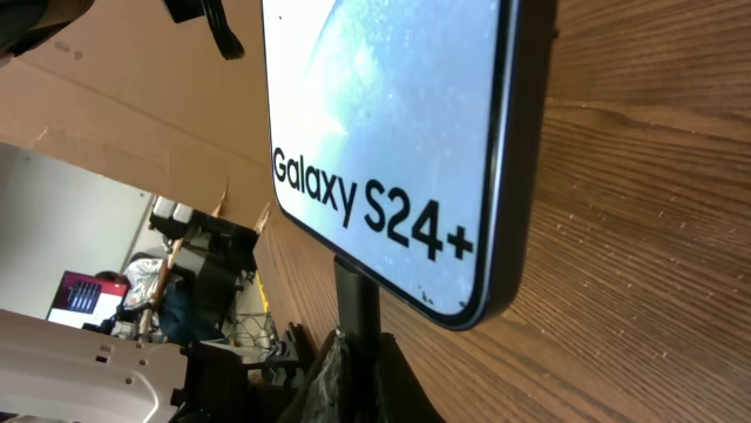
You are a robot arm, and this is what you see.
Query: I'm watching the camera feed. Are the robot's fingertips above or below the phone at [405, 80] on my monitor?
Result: below
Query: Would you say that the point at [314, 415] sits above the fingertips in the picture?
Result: no
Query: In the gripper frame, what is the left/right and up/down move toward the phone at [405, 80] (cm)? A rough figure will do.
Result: right: 1 cm, then up: 6 cm
